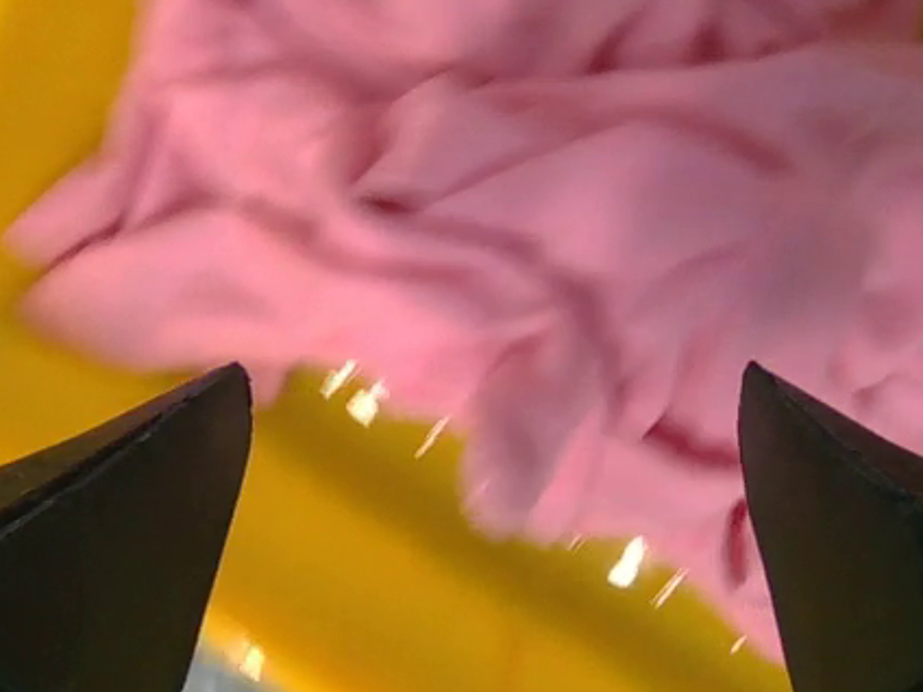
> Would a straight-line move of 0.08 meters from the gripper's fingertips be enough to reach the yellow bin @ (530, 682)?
No.
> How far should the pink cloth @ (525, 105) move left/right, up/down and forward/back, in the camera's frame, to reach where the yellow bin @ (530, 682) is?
0.002 meters right / 0.148 meters down / 0.051 meters forward.
